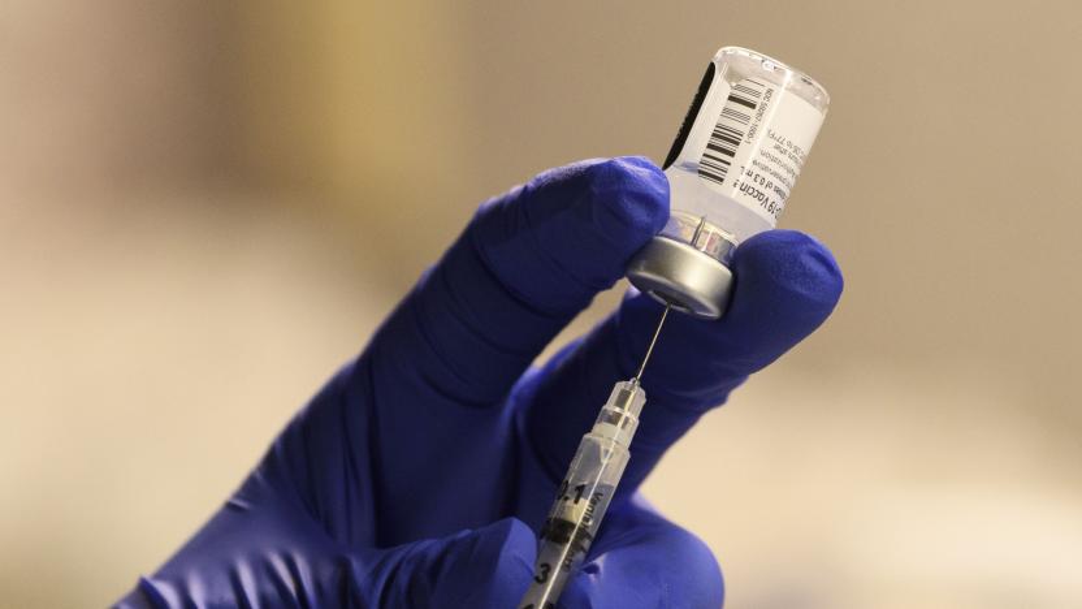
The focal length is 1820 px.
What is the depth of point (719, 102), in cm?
25.8
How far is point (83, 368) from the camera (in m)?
0.372
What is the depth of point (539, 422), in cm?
31.2
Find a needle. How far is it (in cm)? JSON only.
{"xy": [652, 345], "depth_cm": 24.8}
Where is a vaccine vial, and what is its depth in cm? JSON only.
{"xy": [727, 175], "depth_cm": 25.4}
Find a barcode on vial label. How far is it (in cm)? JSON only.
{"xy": [730, 129], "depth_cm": 25.5}
